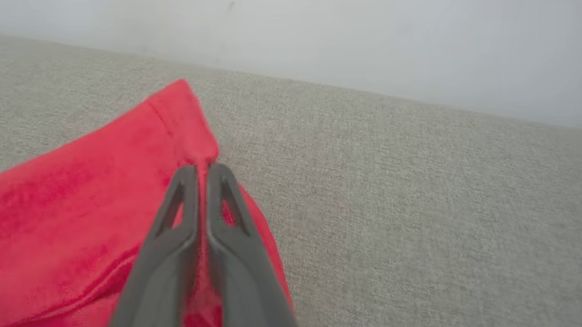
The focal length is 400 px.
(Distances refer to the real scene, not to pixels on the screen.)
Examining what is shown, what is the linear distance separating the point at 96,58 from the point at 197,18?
16.0 centimetres

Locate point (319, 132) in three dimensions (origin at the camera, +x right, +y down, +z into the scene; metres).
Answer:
(0.017, -0.020, 0.254)

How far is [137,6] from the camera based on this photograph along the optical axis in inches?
17.25

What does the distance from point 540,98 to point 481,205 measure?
0.949 ft

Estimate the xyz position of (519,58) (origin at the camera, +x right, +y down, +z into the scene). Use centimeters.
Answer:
(21.9, -10.2, 42.3)

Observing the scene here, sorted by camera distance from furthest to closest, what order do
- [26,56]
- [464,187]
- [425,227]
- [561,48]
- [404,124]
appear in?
1. [561,48]
2. [26,56]
3. [404,124]
4. [464,187]
5. [425,227]

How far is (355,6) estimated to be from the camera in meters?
0.412

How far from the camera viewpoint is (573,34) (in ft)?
1.321

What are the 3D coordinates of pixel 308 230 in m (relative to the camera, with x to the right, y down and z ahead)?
(0.008, 0.032, 0.189)

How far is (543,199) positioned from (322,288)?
5.34 inches

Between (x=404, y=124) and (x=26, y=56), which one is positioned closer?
(x=404, y=124)

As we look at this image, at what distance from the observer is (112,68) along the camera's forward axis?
0.994 ft

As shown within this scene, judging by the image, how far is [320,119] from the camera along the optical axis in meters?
0.267

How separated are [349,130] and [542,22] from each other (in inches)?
10.34

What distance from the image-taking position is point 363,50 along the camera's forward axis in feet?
1.442

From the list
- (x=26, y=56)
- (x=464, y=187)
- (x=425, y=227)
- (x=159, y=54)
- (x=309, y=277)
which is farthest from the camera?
(x=159, y=54)

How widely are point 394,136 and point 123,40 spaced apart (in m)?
0.372

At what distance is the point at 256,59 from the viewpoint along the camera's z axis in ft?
1.511

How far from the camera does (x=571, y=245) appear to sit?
0.668 ft

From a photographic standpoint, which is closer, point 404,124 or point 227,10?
point 404,124

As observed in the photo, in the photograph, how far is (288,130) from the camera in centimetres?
25.2

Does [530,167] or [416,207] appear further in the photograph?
[530,167]

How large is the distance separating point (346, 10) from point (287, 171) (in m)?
0.260
